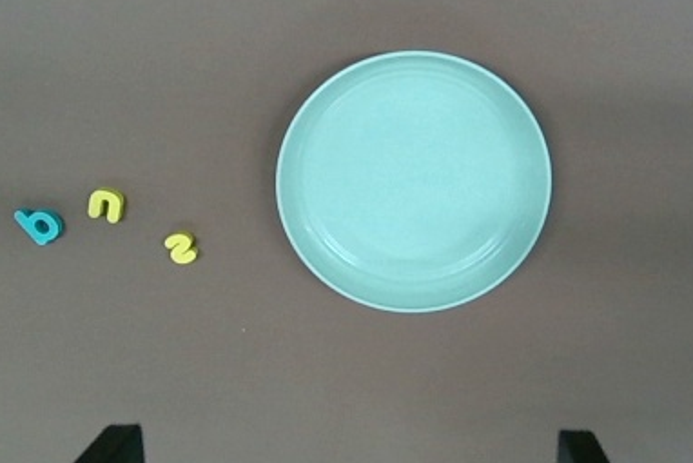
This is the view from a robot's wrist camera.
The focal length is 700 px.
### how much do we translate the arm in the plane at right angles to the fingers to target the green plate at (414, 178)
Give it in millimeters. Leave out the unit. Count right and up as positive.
(22, 26)

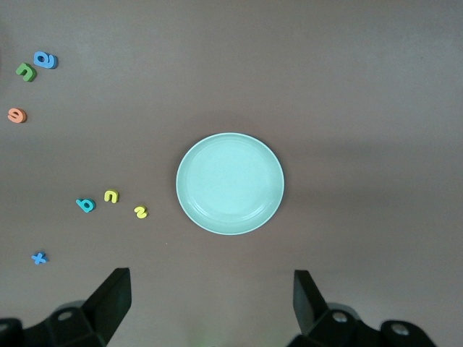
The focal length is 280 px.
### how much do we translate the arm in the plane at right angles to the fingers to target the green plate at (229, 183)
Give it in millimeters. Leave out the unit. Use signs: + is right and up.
(8, 0)

